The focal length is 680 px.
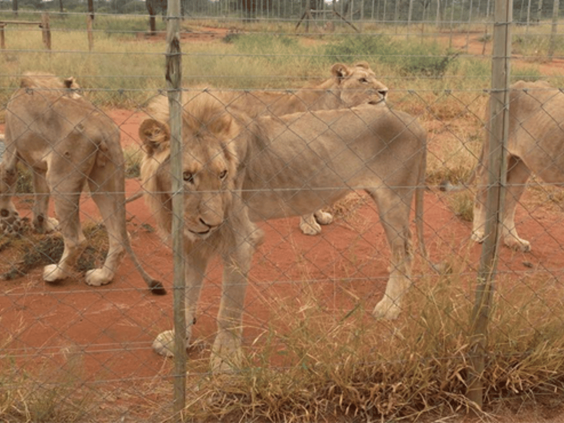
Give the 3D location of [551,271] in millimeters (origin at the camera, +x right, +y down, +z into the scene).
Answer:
(1752, 390, 4465)

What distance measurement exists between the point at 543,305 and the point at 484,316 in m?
0.50

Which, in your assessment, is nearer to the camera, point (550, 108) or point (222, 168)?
point (222, 168)

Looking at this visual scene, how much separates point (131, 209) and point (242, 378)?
11.4 feet

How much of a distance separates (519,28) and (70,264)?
20.8 meters

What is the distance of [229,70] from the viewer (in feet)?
40.9

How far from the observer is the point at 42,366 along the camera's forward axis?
333cm

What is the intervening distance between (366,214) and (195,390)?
368 centimetres

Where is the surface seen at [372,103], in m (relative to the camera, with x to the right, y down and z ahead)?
(0.91, -1.09, 6.88)

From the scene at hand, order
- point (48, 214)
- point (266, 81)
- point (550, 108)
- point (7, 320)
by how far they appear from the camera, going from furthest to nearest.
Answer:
point (266, 81) → point (48, 214) → point (550, 108) → point (7, 320)

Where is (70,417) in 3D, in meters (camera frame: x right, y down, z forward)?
(-0.96, 0.93, 3.08)

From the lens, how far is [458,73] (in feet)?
41.3

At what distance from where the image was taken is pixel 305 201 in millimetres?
4502

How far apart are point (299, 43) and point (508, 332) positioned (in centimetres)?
1536

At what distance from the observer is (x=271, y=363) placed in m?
3.66

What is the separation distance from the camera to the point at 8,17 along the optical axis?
82.6ft

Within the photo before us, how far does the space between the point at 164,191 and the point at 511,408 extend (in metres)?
2.05

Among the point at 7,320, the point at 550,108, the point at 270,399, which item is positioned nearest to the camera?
the point at 270,399

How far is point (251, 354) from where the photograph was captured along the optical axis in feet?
10.9

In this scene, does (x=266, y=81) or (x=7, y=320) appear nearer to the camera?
(x=7, y=320)

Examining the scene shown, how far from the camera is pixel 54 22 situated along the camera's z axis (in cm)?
2387

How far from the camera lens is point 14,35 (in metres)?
18.6
